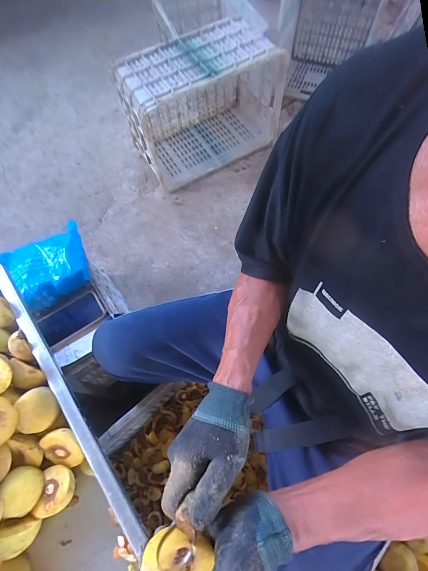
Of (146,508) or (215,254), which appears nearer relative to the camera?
(146,508)

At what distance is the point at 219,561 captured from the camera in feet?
0.81

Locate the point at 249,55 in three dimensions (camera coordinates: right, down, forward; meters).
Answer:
(0.115, -0.755, 0.975)

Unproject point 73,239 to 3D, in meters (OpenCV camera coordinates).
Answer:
(-0.338, -0.110, 0.713)

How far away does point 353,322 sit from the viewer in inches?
12.07

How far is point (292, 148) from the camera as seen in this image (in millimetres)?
287

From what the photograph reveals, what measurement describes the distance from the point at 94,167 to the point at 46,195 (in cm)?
22.7

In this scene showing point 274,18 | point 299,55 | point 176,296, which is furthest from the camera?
point 299,55

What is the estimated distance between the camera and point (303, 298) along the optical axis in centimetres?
35.8

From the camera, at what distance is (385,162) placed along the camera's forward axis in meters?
0.22

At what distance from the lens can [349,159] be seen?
9.32 inches

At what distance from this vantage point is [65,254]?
0.68 m

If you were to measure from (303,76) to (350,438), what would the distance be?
5.273ft

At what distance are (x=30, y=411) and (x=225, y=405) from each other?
12.62 inches

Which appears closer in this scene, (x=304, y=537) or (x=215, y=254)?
(x=304, y=537)

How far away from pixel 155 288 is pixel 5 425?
0.62m

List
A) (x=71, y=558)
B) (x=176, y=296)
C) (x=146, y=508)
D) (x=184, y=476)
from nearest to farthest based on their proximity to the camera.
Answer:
(x=184, y=476) < (x=71, y=558) < (x=146, y=508) < (x=176, y=296)

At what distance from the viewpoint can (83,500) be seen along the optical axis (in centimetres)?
45.8

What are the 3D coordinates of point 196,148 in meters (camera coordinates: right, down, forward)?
(-0.071, -0.572, 1.239)

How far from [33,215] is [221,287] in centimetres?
77.6

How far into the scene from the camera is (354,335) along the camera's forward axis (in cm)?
31.9

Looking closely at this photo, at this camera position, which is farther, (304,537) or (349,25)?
(349,25)

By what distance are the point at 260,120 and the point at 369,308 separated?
1.20 meters
